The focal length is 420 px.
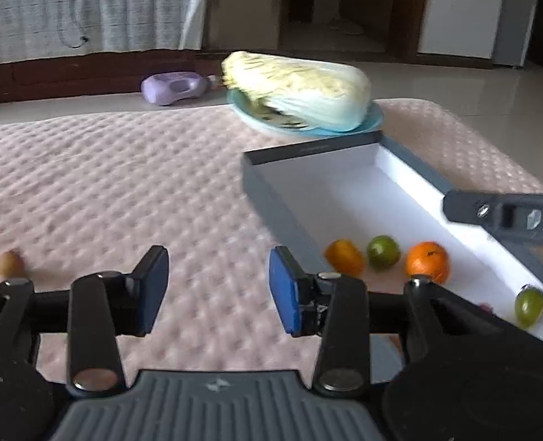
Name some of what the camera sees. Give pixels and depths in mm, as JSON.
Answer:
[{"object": "TV cabinet", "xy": [71, 27], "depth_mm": 1420}, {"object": "napa cabbage", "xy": [299, 91], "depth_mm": 495}, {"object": "smaller orange fruit", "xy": [345, 256], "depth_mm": 306}, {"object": "small brownish fruit", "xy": [9, 262], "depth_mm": 269}, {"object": "green fruit", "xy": [383, 251], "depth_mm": 326}]

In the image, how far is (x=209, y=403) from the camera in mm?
57

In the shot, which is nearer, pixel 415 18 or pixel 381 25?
pixel 415 18

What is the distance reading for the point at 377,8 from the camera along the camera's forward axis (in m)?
2.871

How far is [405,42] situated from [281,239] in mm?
2653

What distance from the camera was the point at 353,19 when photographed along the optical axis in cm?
319.4

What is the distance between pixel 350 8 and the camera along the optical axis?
3.199 metres

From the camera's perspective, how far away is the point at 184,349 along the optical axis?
26.4cm

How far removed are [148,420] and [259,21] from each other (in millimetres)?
2282

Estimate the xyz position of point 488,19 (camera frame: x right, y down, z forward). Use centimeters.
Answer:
(167.1, -139.9, 251.9)

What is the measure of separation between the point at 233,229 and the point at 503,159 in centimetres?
40.9

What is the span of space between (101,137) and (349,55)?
242.0 centimetres

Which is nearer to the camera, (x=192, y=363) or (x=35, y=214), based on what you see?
(x=192, y=363)

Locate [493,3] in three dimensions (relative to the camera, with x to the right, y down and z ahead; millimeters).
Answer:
(1701, -1496, 2443)

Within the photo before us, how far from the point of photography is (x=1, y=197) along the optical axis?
35.3cm

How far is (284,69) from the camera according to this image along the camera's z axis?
50.2 cm

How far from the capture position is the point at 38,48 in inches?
56.31

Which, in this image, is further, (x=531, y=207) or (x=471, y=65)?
(x=471, y=65)
